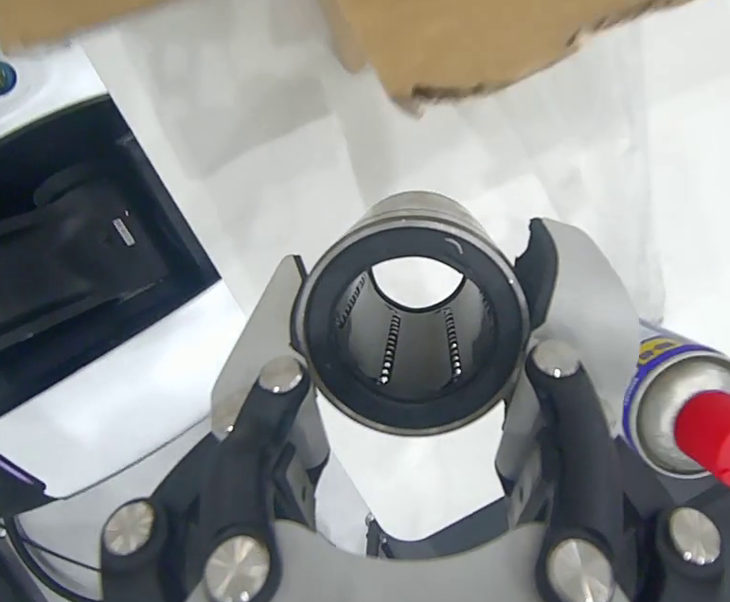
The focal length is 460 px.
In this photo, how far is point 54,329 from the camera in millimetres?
687

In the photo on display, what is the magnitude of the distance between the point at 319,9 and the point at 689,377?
344mm

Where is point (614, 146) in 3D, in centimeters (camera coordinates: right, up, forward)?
(19.4, 12.1, 32.3)

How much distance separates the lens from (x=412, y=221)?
0.292 ft

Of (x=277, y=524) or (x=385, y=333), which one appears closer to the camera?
(x=277, y=524)

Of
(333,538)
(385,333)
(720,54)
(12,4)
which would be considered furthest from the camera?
(333,538)

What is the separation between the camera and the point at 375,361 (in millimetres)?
113

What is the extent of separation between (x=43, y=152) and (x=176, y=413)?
39.8 centimetres

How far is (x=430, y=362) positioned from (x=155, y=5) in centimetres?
16.9

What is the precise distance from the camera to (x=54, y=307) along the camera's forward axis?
0.67 metres

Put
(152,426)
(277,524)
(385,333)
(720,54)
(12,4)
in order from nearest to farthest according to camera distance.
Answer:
(277,524), (385,333), (12,4), (720,54), (152,426)

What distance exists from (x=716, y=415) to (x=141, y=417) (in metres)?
0.67

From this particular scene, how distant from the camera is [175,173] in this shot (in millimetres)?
356

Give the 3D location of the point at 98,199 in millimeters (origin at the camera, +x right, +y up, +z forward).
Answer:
(-392, 149, 698)

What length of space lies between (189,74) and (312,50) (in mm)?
94

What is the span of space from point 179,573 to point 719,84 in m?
0.44

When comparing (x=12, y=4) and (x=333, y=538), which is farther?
(x=333, y=538)

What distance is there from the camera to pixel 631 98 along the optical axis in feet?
1.03

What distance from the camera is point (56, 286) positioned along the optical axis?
0.67 meters

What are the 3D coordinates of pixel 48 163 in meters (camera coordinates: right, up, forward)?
(-0.445, 0.192, 0.662)

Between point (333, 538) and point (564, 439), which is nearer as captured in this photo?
point (564, 439)

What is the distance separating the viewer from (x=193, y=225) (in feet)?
1.19

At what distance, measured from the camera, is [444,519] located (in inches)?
15.41
